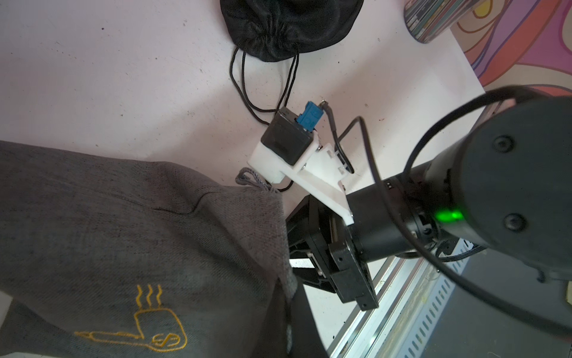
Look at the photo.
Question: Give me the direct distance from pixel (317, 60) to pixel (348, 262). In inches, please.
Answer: approx. 10.7 in

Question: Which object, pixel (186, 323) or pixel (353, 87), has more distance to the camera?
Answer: pixel (353, 87)

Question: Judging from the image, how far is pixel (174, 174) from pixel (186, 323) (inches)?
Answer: approx. 5.1 in

